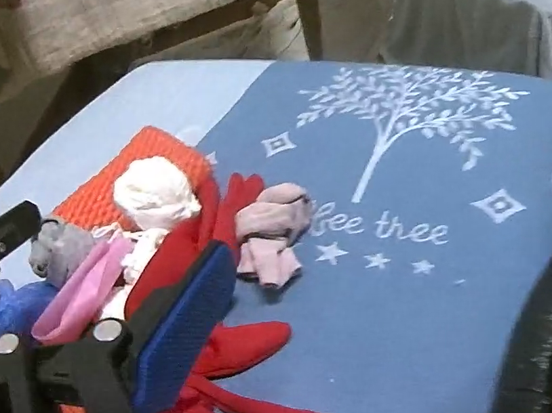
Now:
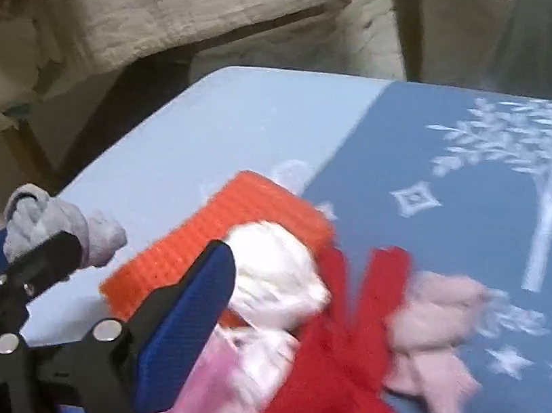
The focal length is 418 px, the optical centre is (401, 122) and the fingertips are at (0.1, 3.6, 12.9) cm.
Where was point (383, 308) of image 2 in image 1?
[234, 211]
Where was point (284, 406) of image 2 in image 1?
[158, 281]
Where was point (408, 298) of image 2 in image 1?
[251, 203]
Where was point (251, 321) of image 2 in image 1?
[141, 225]
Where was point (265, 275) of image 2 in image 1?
[151, 190]
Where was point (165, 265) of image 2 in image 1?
[86, 200]
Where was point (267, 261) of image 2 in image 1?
[154, 180]
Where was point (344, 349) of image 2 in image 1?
[205, 241]
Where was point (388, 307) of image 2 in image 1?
[237, 210]
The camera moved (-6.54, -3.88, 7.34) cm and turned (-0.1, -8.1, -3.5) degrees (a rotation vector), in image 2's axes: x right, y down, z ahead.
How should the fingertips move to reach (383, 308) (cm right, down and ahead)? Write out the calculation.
Same point in image 1: (234, 211)
Lens distortion: noticeable, but triangulation still works here
Without the rotation = (234, 211) rotated by (0.1, 8.1, 3.5) degrees = (295, 198)
Shift in y = 198 - 308 = -110 px
Pixels from centre = 198 - 122 = 76 px
Depth = (focal length * move down - pixels from centre * move ahead) / shift = (418 * (-3.88) - 76 * 7.34) / (-110) = (-1621.84 - 557.84) / (-110) = -2179.68 / (-110) = 19.8 cm
Right of the camera ≈ -0.9 cm
Down from the camera ≈ 9.5 cm
From the fingertips = (right, down, depth) - fingertips = (-0.9, 9.5, 19.8) - (0.1, 3.6, 12.9) = (-1.0, 5.9, 6.9) cm
If I closed now, would that point be between the fingertips? no
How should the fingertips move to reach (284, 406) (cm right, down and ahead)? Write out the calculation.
Same point in image 1: (158, 281)
Lens distortion: too large to triangulate
Depth ≈ 13.5 cm
Right of the camera ≈ -4.7 cm
Down from the camera ≈ 11.5 cm
From the fingertips = (right, down, depth) - fingertips = (-4.7, 11.5, 13.5) - (0.1, 3.6, 12.9) = (-4.8, 7.9, 0.6) cm
If I closed now, would that point be between the fingertips? no
